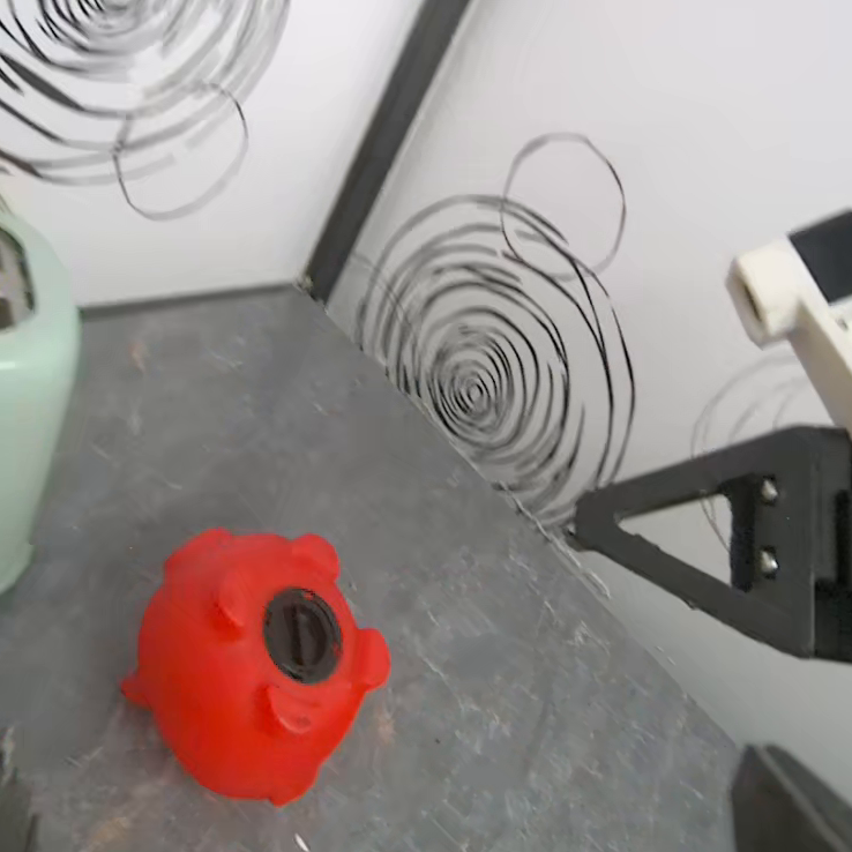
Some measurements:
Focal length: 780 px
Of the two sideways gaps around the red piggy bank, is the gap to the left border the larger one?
no
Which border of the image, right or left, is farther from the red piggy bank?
right
